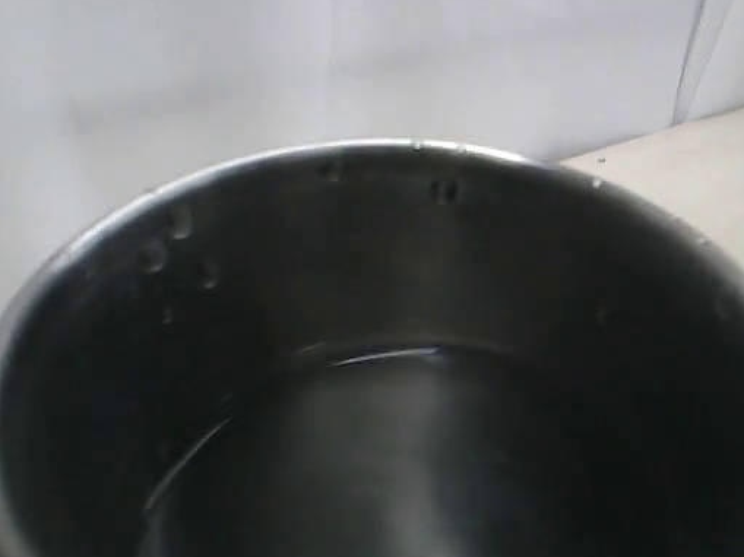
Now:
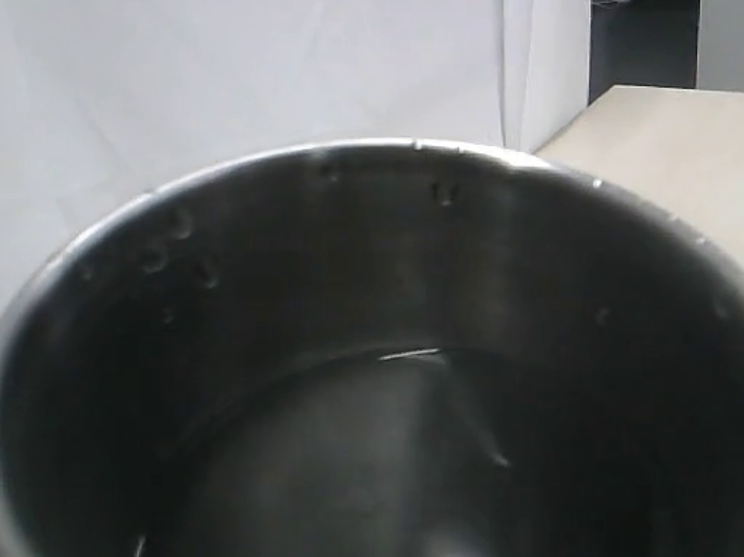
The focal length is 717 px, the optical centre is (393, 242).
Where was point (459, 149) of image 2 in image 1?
moved
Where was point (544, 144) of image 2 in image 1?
[714, 114]
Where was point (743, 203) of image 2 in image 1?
out of view
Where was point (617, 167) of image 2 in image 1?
out of view
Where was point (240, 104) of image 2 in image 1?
out of view
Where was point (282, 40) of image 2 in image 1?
out of view
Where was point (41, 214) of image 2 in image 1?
out of view
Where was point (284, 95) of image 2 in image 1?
out of view
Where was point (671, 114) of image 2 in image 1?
out of view
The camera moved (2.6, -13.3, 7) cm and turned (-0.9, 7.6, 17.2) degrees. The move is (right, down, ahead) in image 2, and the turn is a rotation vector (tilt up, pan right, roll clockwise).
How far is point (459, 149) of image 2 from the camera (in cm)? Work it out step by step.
In image 1: it moved, so can't triangulate
Depth by eye ~ 11.8 cm
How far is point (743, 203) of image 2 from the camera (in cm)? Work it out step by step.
In image 1: out of view, so can't triangulate
Depth by eye ~ 60.9 cm
